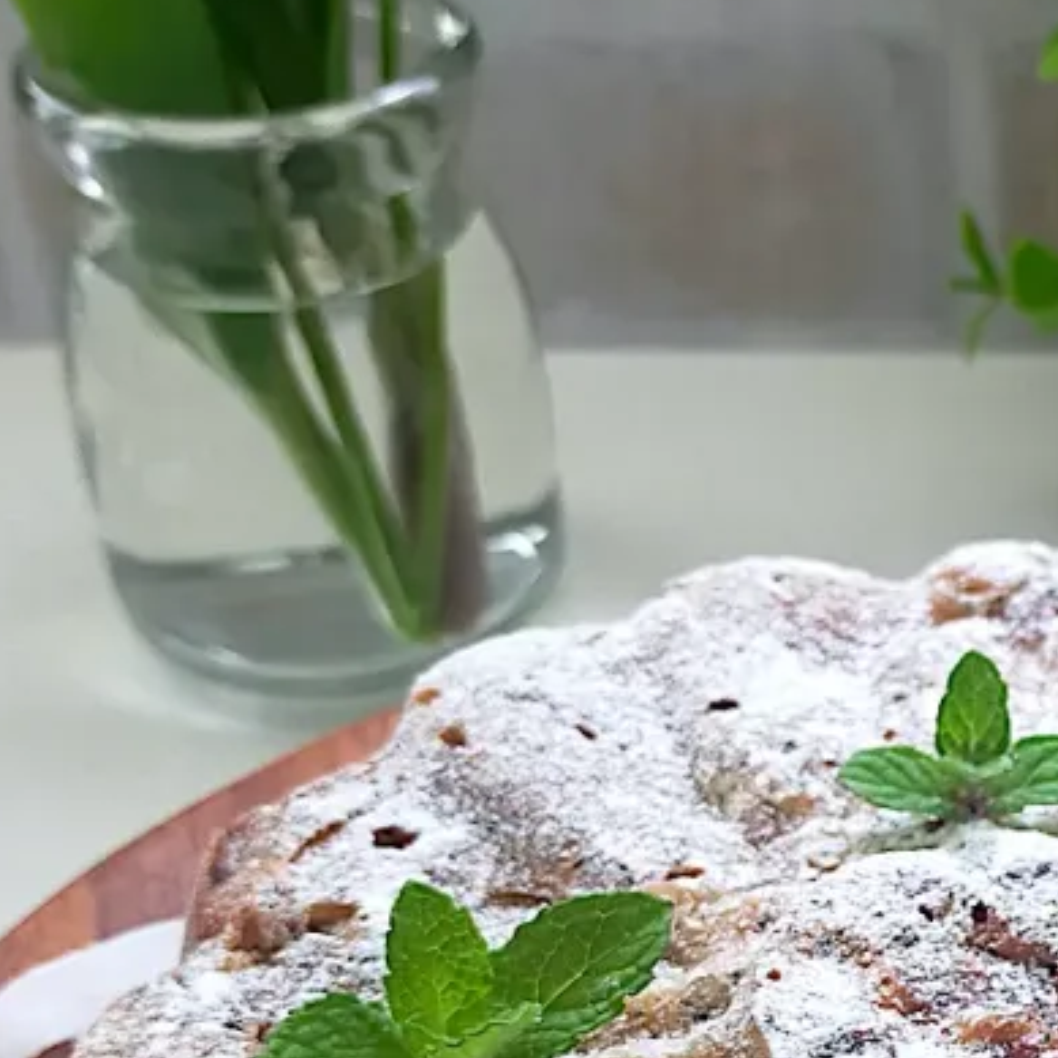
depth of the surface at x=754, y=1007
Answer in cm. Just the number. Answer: 45.3
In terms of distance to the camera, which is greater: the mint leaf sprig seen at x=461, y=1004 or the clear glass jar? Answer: clear glass jar
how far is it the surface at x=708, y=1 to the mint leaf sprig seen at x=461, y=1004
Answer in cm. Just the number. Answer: 21.0
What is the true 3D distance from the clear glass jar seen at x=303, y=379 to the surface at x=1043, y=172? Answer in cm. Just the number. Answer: 12.1
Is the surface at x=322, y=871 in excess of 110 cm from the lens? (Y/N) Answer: N.
